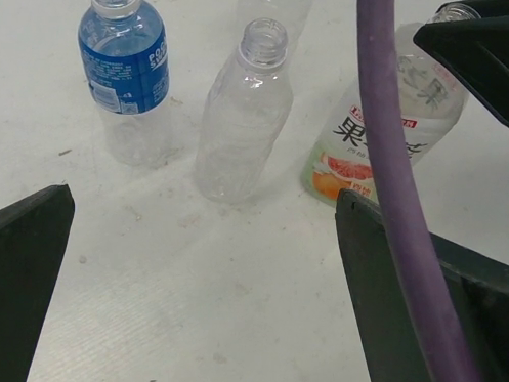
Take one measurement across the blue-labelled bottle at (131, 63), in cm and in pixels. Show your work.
Actual size: about 5.9 cm
Edges: (83, 66), (166, 61)
Size in pixels = sqrt((166 - 83)^2 + (66 - 61)^2) = 83 px
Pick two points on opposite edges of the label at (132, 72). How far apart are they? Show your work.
Actual size: about 5.8 cm
Edges: (88, 79), (167, 68)
Size in pixels = sqrt((167 - 88)^2 + (79 - 68)^2) = 80 px
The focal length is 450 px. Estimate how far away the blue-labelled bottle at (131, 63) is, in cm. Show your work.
Depth = focal length * actual size / size in pixels = 450 * 5.9 / 83 = 32.0 cm
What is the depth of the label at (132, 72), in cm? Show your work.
Depth = focal length * actual size / size in pixels = 450 * 5.8 / 80 = 32.6 cm
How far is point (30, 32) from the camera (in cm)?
50.0
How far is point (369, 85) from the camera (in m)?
0.082
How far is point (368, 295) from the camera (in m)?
0.116
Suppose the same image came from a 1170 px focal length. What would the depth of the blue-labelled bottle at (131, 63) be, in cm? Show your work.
Depth = focal length * actual size / size in pixels = 1170 * 5.9 / 83 = 83.2 cm
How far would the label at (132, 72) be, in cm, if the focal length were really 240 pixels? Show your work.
Depth = focal length * actual size / size in pixels = 240 * 5.8 / 80 = 17.4 cm
